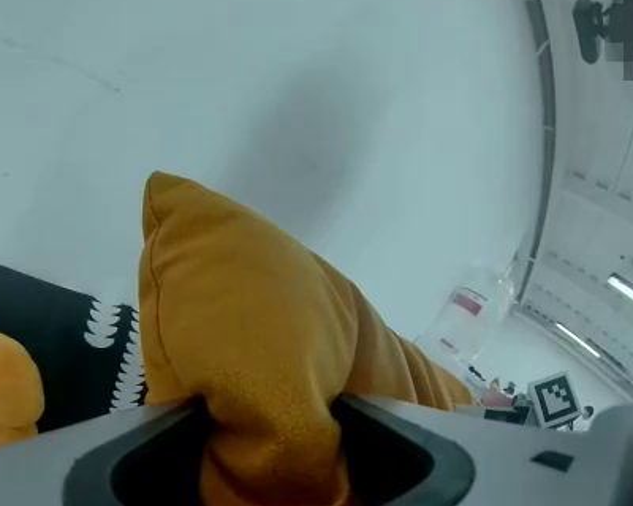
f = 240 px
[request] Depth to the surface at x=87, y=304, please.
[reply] 242 mm
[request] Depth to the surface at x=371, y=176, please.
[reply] 535 mm
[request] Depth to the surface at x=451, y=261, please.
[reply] 1042 mm
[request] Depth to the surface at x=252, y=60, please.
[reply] 301 mm
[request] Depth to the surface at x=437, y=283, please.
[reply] 1035 mm
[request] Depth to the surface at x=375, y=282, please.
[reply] 712 mm
